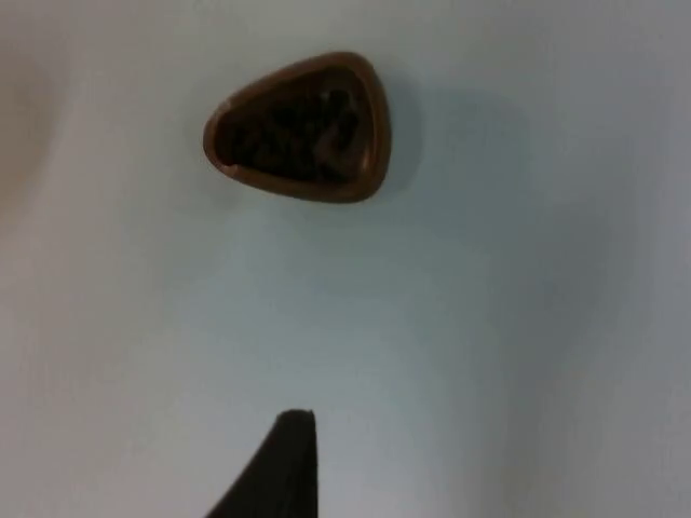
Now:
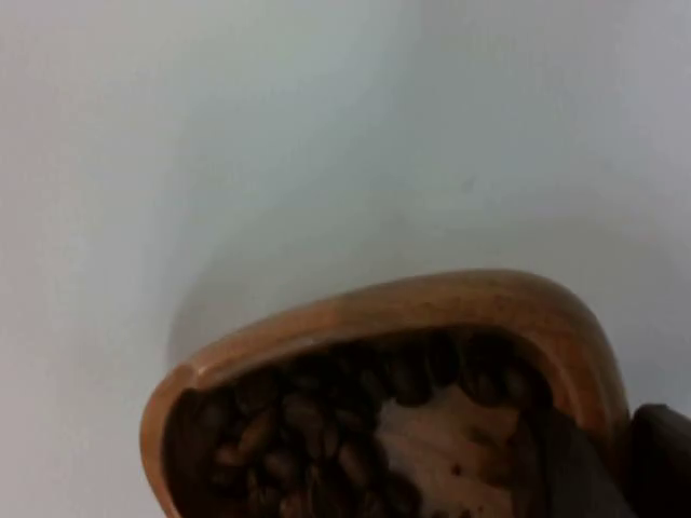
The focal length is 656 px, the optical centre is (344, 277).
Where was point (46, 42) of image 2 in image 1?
out of view
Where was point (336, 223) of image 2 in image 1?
[306, 17]
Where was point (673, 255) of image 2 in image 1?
[463, 37]
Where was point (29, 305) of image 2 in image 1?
[163, 51]
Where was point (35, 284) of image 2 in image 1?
[166, 41]
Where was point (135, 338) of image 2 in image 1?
[209, 69]
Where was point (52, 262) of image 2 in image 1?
[175, 31]
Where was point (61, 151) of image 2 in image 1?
out of view
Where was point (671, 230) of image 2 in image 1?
[462, 25]
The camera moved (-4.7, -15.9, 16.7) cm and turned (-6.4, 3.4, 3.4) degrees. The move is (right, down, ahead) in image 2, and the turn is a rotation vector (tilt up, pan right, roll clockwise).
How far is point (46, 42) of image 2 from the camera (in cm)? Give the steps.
Same point in image 1: out of view, so can't triangulate
Depth by eye ≈ 15.5 cm
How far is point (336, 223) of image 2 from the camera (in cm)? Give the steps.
Same point in image 1: (306, 17)
Lens distortion: small
With the camera's turn undone = (306, 17) rotated by (6.4, -3.4, -3.4) degrees = (245, -70)
Disparity in y = -70 − 223 = -293 px
Pixels from centre = -70 − 277 = -347 px
Depth = (focal length × move down − pixels from centre × move ahead) ÷ disparity = (656 × (-15.9) − (-347) × 16.7) ÷ (-293) = (-10430.4 − (-5794.9)) ÷ (-293) = -4635.5 ÷ (-293) = 15.8 cm
